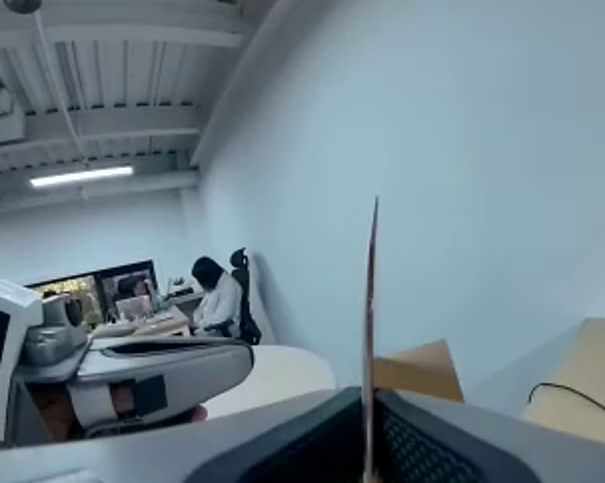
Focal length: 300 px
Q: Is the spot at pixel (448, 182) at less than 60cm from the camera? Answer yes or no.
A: No.
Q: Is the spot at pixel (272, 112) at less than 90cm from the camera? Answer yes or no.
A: No.
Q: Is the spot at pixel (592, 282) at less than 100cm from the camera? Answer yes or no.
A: Yes.
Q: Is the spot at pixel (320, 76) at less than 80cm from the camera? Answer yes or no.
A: No.
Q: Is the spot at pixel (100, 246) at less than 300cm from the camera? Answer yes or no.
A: No.
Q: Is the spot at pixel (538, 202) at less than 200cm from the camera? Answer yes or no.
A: Yes.
